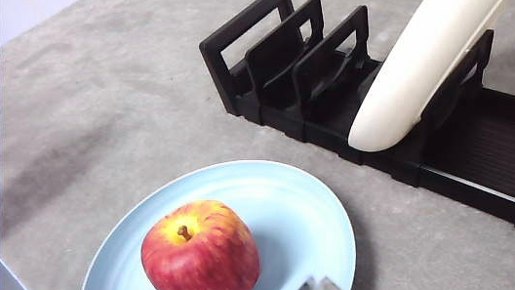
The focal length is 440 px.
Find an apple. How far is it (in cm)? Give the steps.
Pixel: (200, 262)
Edge pixels: (157, 288), (248, 227)
Size in pixels = sqrt((248 - 157)**2 + (288 - 227)**2) = 110 px
Real size ~ 6.8 cm
Distance = focal length * real size / size in pixels = 440 * 6.8 / 110 = 27.2 cm
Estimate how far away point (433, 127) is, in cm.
33.4
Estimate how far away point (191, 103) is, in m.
0.480
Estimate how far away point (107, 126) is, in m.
0.480
